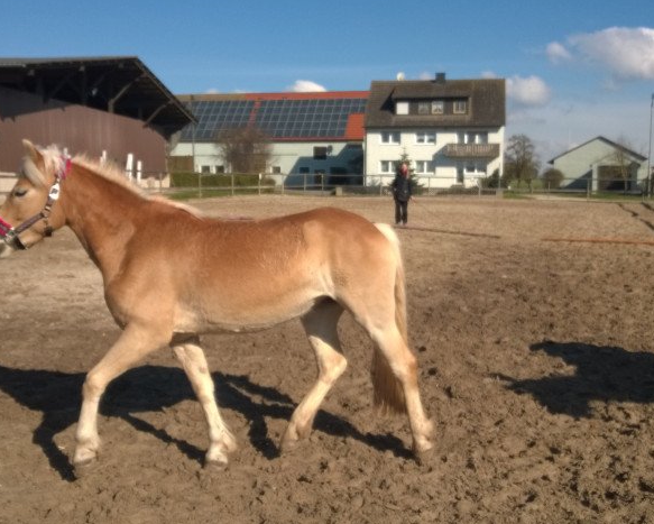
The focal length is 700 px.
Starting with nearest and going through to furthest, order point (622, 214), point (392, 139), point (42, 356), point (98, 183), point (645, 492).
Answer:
point (645, 492) < point (98, 183) < point (42, 356) < point (622, 214) < point (392, 139)

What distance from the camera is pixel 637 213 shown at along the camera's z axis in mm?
29856

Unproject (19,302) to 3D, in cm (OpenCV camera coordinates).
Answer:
(-419, 55, 964)

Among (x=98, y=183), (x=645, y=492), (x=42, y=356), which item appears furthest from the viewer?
(x=42, y=356)

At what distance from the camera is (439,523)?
389cm

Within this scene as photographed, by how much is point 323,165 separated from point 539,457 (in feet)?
230

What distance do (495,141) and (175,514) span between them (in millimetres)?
65359

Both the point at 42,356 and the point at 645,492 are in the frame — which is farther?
the point at 42,356

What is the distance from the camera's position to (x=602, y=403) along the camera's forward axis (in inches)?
222

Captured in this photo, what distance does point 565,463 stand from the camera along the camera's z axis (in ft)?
15.0

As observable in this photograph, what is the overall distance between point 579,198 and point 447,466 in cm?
4923

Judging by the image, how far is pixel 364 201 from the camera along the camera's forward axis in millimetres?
39288

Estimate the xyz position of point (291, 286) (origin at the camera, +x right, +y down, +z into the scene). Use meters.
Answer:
(-0.24, 0.16, 4.69)

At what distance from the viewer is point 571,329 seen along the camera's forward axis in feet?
26.5

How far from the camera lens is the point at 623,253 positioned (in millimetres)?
14746

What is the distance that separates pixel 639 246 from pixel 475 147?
167ft

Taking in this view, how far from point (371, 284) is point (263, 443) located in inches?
60.1

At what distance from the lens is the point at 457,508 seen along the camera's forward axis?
4033 millimetres

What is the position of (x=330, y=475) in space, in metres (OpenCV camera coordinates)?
(0.02, 1.38, 4.57)

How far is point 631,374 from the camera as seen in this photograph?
6364 millimetres

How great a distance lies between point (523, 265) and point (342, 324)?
581cm

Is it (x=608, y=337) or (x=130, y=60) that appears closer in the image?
(x=608, y=337)

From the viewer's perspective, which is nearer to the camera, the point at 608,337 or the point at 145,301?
the point at 145,301
